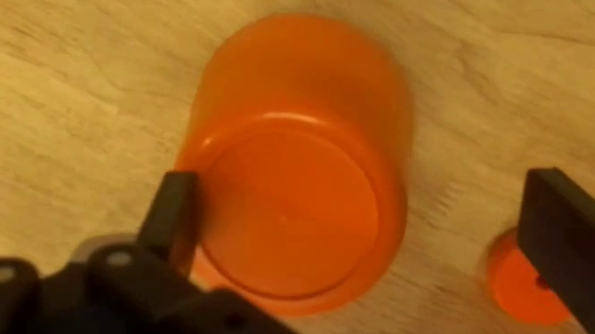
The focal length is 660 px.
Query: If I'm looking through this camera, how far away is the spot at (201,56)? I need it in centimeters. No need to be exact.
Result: 23 cm
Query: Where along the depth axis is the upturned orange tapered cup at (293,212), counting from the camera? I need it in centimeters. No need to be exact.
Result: 16 cm
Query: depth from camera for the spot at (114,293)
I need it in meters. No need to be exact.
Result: 0.11 m
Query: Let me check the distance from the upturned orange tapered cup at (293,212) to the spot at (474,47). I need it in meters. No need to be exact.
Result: 0.11 m
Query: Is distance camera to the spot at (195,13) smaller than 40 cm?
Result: Yes
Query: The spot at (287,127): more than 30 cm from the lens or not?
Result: No
